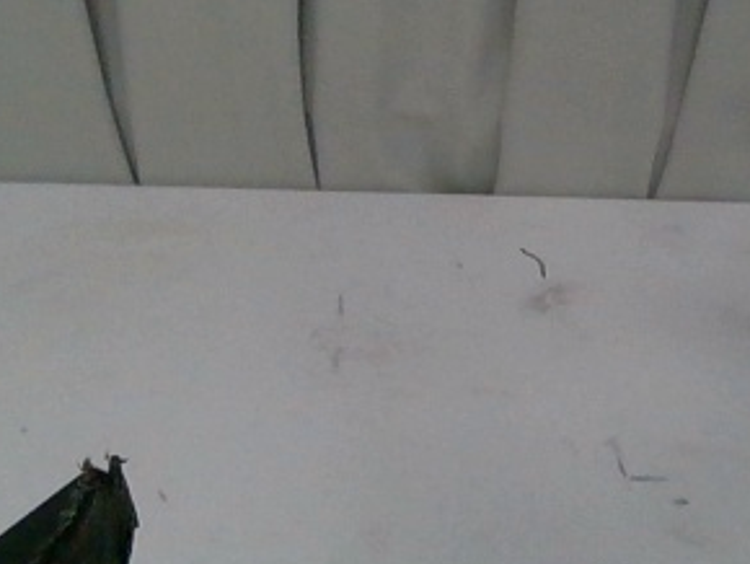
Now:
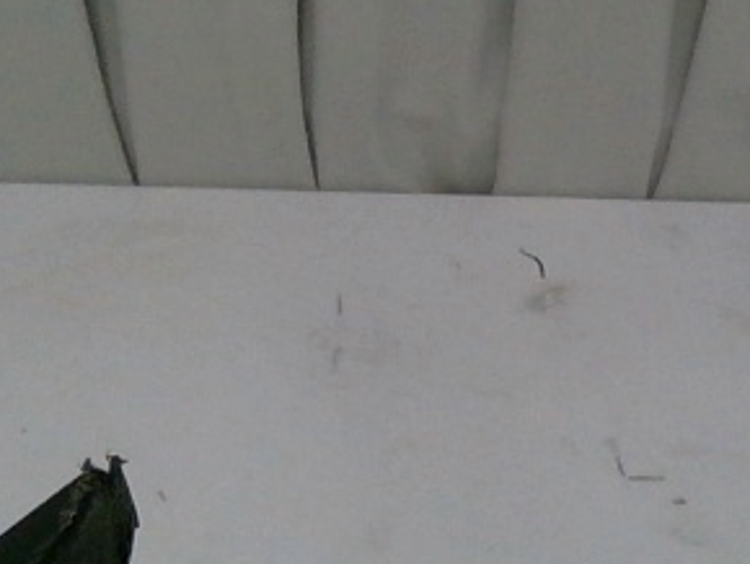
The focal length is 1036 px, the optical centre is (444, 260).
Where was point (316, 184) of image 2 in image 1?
[317, 184]
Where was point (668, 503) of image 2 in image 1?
[670, 503]
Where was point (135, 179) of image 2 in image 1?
[136, 179]
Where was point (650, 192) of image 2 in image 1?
[651, 192]
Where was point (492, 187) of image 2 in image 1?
[493, 186]
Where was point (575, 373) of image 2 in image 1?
[576, 373]
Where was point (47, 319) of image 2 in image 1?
[48, 319]
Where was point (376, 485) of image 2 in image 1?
[377, 485]
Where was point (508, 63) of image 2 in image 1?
[509, 63]
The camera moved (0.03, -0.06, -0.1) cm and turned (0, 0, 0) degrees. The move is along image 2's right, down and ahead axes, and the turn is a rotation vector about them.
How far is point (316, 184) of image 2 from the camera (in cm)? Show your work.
Same point in image 1: (317, 184)
Lens distortion: small
Corrected for the turn = (317, 184) rotated by (0, 0, 0) degrees = (317, 184)
Parallax in x = 317 − 316 = 1 px, too small to triangulate
Depth ≈ 69.9 cm
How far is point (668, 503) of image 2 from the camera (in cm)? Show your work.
Same point in image 1: (670, 503)
Lens distortion: small
Corrected for the turn = (670, 503) rotated by (0, 0, 0) degrees = (670, 503)
Parallax in x = 670 − 668 = 2 px, too small to triangulate
Depth ≈ 46.2 cm
